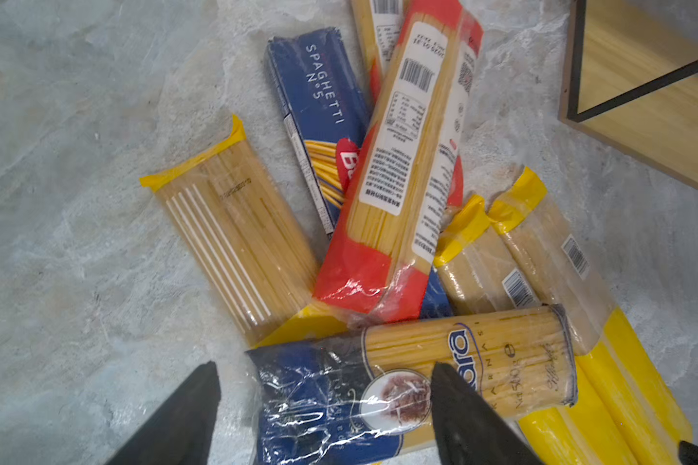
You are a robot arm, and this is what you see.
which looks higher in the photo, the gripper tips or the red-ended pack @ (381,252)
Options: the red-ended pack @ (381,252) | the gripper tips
the red-ended pack @ (381,252)

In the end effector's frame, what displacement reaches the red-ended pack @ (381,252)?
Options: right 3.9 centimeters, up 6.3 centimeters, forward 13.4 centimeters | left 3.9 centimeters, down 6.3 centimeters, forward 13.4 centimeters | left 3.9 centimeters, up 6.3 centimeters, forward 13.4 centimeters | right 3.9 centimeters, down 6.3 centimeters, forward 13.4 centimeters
right 3.9 centimeters, down 6.3 centimeters, forward 13.4 centimeters

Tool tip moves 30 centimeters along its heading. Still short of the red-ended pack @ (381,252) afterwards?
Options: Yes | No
No

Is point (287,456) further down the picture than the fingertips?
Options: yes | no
yes

